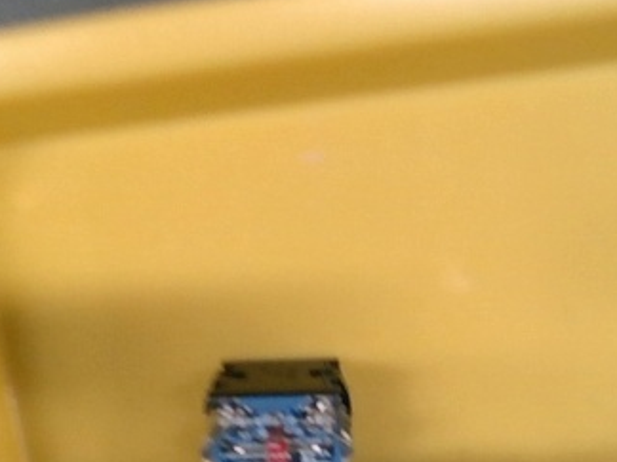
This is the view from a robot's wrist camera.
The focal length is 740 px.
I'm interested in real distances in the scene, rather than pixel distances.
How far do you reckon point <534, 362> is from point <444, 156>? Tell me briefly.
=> Best guess: 6.1 centimeters.
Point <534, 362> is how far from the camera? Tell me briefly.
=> Somewhere near 20.1 centimeters.
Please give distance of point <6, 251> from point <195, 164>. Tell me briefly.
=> Around 5.8 centimeters, point to point.
